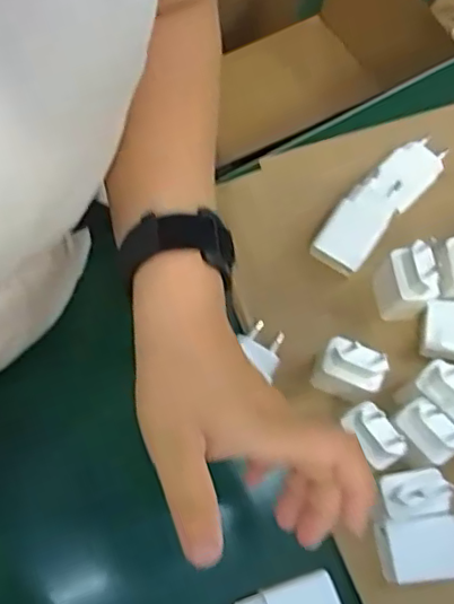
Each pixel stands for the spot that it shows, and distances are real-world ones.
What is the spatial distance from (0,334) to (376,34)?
0.875 metres

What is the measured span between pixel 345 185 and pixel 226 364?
11.55 inches

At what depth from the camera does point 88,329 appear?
57.0cm

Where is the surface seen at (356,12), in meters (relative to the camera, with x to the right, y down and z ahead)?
(0.202, -0.458, 1.067)

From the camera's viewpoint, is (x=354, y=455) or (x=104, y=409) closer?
(x=354, y=455)

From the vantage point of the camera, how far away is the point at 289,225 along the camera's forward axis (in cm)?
52.3

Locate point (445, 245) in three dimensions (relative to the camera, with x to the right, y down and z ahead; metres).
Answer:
(0.154, -0.040, 0.481)

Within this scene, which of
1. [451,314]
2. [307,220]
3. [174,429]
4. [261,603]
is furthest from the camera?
[307,220]

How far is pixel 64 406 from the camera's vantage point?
54.3 centimetres

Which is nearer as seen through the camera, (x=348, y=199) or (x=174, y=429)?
(x=174, y=429)

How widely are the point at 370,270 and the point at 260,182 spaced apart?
0.371 feet

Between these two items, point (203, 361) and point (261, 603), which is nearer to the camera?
point (203, 361)

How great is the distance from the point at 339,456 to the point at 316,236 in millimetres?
240

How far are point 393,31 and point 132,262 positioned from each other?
83.6 centimetres

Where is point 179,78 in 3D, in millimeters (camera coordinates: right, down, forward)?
(-26, -116, 339)

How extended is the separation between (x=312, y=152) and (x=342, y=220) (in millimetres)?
88

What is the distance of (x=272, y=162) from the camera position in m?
0.544

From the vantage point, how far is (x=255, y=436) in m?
0.278

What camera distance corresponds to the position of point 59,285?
391 mm

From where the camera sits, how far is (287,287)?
1.641 ft

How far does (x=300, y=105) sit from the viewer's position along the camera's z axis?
1169mm

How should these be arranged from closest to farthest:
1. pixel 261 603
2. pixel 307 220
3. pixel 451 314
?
pixel 261 603
pixel 451 314
pixel 307 220

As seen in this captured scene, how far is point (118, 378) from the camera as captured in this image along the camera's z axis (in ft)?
1.832
